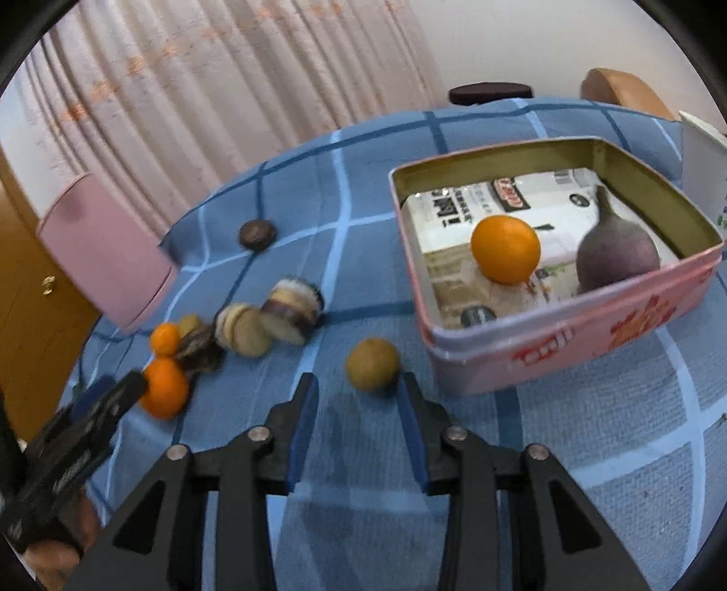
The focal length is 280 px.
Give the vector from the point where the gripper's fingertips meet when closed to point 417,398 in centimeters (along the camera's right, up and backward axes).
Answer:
(2.2, 0.5, 3.4)

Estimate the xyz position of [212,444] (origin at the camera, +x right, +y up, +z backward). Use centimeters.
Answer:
(-8.9, -8.3, -14.2)

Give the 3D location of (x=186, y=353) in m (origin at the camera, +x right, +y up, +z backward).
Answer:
(-0.119, -0.030, -0.170)

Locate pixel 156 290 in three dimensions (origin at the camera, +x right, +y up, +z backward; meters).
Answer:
(-0.274, 0.029, -0.312)

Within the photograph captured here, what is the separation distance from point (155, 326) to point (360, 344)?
28.3 centimetres

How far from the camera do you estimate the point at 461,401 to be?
11.2 centimetres

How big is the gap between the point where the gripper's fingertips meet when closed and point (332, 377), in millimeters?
21

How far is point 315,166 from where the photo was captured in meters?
0.268

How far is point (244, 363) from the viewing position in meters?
0.178

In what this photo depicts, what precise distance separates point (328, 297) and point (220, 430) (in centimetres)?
11.3

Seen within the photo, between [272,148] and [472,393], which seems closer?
[472,393]

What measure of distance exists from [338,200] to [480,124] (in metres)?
0.163

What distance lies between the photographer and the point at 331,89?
1041 millimetres

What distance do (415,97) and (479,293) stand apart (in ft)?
6.914

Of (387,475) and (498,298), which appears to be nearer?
(387,475)

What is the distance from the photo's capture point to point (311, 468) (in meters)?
0.115

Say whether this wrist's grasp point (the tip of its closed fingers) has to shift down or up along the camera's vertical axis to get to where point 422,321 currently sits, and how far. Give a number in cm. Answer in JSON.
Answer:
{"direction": "up", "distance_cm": 3.3}

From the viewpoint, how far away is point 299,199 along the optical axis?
0.904 ft

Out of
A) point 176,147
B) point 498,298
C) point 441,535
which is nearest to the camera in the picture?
point 441,535

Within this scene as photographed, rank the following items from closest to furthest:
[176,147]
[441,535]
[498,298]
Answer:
[441,535] < [498,298] < [176,147]

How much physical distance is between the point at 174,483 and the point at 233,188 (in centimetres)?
35.0

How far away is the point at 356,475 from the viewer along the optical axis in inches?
4.19

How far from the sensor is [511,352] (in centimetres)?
8.6

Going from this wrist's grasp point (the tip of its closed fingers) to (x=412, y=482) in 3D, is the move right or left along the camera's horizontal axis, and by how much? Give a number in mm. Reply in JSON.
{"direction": "right", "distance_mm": 22}

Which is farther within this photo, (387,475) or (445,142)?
(445,142)

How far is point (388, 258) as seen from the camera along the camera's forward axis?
0.192m

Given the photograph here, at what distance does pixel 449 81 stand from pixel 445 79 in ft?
0.108
